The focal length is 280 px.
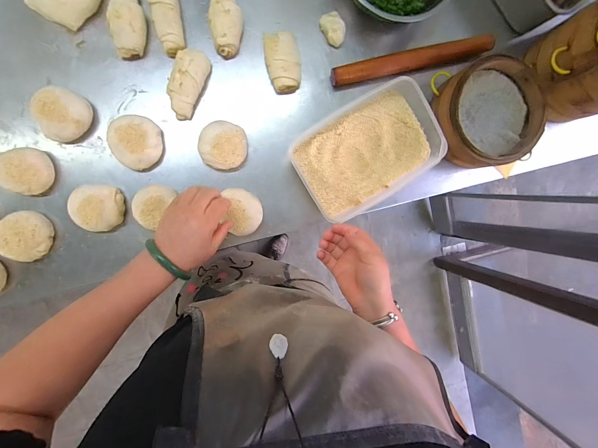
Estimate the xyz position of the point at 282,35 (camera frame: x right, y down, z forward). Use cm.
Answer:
(-2.6, -29.5, 43.9)

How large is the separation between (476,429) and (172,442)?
1948mm

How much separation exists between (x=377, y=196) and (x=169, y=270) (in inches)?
13.00

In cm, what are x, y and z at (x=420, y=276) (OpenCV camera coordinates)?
(59.5, 25.6, 137.5)

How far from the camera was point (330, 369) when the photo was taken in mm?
219

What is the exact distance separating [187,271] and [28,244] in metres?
0.267

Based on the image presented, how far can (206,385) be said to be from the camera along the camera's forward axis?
0.631ft

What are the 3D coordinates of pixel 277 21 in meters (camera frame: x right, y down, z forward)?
(-0.036, -0.338, 0.468)

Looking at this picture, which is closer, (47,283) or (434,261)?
(47,283)

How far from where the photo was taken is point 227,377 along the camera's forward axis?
0.200m

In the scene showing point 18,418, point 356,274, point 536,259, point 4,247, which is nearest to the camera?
point 18,418

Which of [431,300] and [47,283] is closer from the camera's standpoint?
[47,283]

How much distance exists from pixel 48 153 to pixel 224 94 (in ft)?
0.942

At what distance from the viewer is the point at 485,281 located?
116.3cm

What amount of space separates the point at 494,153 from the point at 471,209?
101.2 centimetres

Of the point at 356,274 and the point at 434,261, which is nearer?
the point at 356,274

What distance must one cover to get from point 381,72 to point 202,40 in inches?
11.79

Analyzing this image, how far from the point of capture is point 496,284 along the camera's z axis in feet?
3.626

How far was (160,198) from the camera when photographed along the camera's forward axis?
43.5 centimetres

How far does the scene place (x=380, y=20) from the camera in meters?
0.490

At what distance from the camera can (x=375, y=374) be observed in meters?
0.234

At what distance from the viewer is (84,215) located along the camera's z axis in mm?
430

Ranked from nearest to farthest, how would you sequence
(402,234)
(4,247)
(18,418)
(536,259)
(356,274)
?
(18,418), (356,274), (4,247), (402,234), (536,259)
